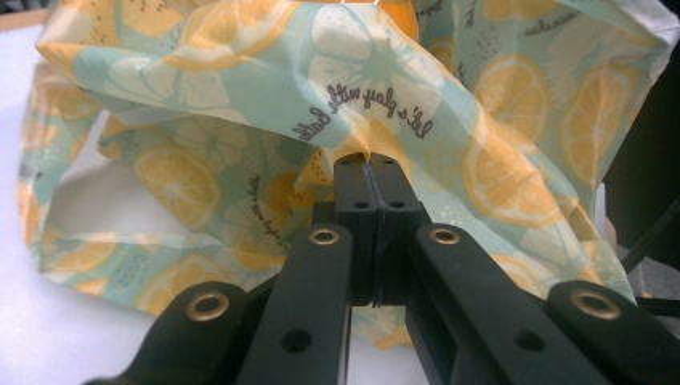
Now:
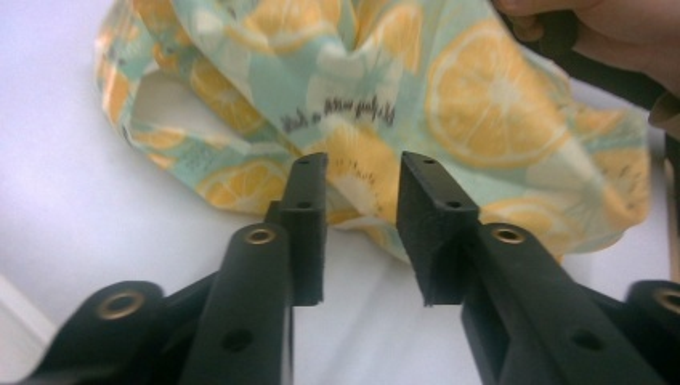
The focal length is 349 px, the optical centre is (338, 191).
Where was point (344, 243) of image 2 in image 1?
hidden
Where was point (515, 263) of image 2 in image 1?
on the gripper
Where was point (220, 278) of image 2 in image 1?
on the gripper
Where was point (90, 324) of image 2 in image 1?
on the gripper
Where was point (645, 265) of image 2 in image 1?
hidden
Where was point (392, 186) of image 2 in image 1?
hidden
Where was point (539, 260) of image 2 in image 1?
on the gripper
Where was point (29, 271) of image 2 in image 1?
out of view
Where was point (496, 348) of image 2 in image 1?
on the gripper
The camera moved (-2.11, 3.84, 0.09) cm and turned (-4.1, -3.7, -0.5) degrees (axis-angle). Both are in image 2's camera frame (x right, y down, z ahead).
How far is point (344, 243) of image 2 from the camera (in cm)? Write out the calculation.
In image 1: hidden, so can't triangulate
Depth by eye ≈ 18.2 cm
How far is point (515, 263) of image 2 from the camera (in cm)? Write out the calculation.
In image 1: it moves with the camera, so can't triangulate
Depth by eye ≈ 6.8 cm
